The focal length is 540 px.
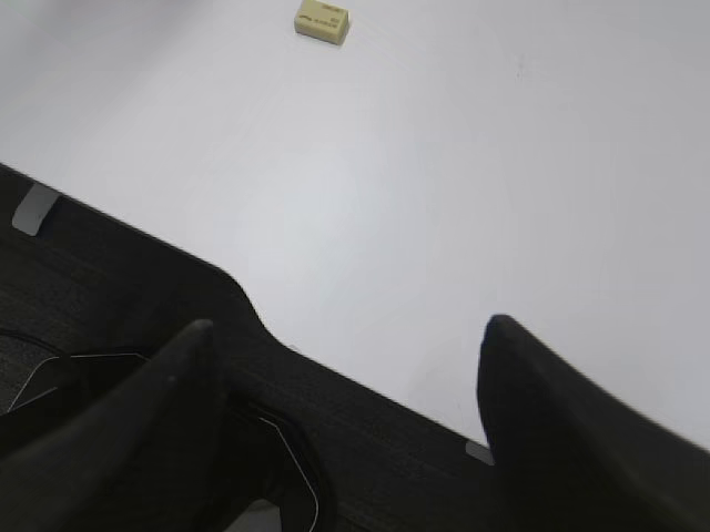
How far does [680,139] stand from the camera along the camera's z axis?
344 mm

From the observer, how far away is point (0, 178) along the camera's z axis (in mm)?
1063

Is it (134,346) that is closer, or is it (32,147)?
(32,147)

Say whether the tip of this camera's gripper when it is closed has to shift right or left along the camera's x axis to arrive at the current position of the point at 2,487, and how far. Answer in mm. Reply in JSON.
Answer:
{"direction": "left", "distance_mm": 40}

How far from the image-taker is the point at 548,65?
0.362 metres

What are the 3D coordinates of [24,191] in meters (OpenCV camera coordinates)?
(-0.638, -0.105, 1.054)

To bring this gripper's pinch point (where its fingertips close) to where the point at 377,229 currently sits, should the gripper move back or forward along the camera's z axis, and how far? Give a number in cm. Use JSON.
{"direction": "forward", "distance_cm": 20.8}

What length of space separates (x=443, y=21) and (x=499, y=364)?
12.68 inches

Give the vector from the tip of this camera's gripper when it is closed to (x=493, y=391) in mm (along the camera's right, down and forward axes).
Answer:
(29, 4, -10)

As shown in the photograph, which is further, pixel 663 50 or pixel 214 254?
pixel 663 50

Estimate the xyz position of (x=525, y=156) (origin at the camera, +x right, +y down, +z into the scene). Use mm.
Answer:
(105, -56, 342)

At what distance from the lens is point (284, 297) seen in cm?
31.7

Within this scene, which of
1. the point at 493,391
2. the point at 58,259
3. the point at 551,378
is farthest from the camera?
the point at 58,259

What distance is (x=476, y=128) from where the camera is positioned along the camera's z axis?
34.9 centimetres

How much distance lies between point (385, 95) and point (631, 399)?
0.231m

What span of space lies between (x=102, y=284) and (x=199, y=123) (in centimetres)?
76.2

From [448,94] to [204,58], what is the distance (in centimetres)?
16.4

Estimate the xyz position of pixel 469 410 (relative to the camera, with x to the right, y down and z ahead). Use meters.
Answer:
(0.061, 0.090, 0.297)

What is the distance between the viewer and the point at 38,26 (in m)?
0.375

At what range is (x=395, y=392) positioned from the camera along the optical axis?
0.300 metres

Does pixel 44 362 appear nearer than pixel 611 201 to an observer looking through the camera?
No

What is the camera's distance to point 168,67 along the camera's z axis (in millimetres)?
365

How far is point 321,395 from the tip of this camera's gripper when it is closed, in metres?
0.878

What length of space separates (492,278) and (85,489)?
278 mm

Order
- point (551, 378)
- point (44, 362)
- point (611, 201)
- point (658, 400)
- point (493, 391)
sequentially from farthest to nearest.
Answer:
point (44, 362), point (611, 201), point (658, 400), point (493, 391), point (551, 378)

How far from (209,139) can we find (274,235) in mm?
79

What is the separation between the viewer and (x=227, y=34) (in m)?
0.372
